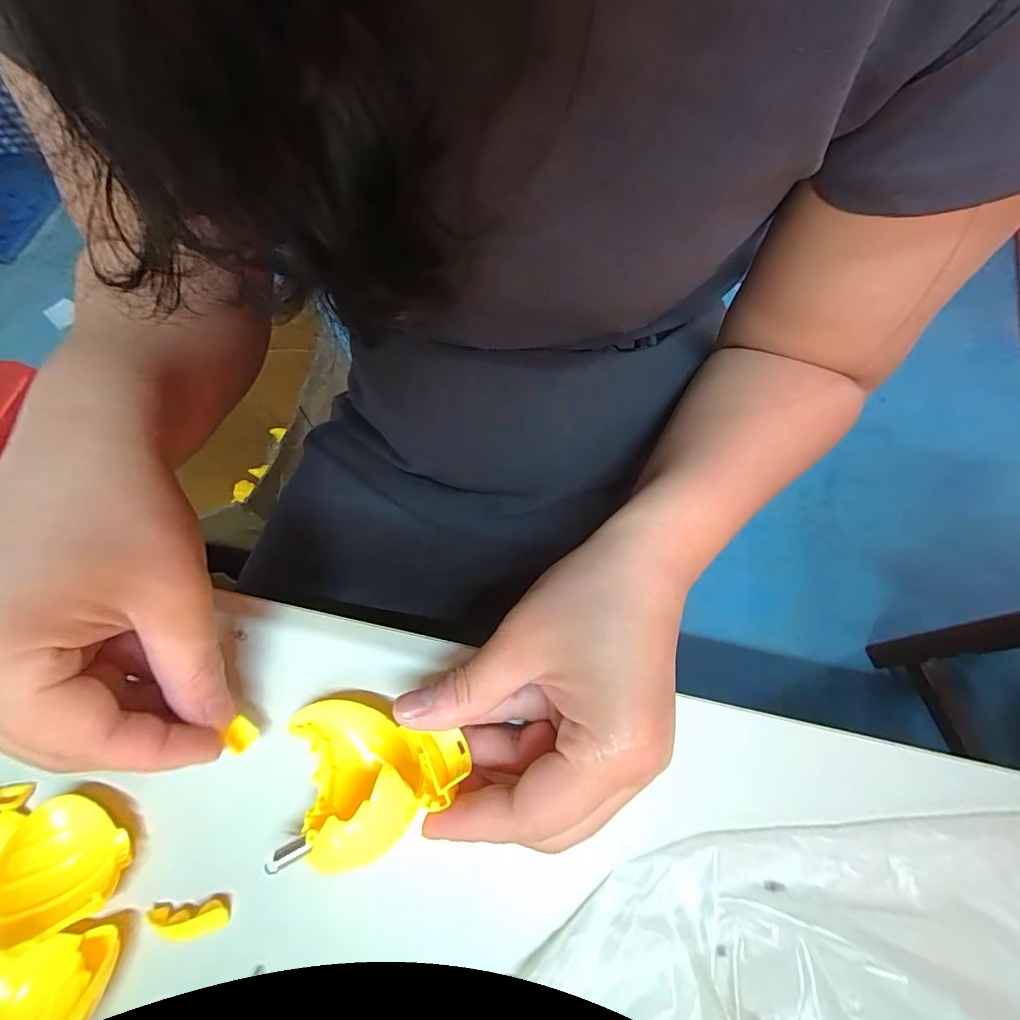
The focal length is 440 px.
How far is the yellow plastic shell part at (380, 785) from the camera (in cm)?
16.9
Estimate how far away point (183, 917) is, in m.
0.163
